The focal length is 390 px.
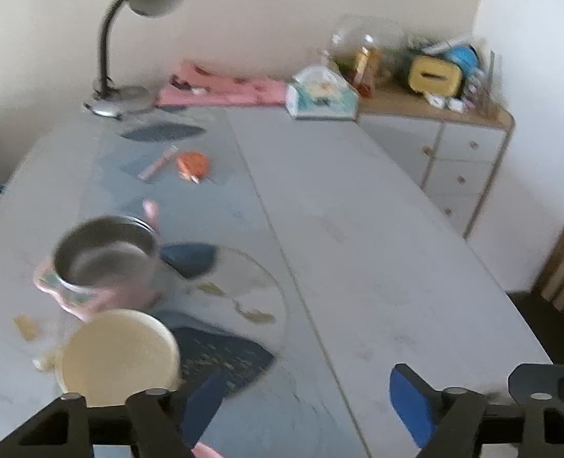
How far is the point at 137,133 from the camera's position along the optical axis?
805mm

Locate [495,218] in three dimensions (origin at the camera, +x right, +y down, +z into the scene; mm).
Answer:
(772, -56, 1266)

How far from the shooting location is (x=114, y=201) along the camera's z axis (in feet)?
1.95

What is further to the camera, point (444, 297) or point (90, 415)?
point (444, 297)

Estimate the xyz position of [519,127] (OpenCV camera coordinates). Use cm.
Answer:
(78.9, -37.0, 111.0)

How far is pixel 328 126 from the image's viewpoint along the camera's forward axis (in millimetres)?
916

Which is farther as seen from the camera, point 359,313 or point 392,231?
point 392,231

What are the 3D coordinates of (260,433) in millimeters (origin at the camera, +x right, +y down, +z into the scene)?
(-22, 186, 321)

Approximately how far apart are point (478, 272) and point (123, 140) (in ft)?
2.38

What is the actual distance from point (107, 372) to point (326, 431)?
22.0cm

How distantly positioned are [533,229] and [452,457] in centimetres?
130.9

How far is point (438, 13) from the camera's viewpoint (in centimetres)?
116.9

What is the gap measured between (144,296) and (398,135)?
2.887ft

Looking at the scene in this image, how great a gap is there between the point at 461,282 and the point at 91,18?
3.778 feet

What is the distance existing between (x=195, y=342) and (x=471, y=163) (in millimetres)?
1134

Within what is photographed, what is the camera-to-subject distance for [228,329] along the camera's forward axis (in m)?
0.42

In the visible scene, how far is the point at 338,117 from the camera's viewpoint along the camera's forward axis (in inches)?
37.22

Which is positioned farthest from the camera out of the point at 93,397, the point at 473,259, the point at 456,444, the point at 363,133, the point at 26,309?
the point at 363,133

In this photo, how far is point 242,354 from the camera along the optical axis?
39.1 cm

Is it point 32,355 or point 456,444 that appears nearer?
point 456,444

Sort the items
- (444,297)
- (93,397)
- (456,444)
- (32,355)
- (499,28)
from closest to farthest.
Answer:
1. (456,444)
2. (93,397)
3. (32,355)
4. (444,297)
5. (499,28)

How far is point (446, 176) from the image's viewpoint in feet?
3.93

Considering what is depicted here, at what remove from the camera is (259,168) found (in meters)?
0.71
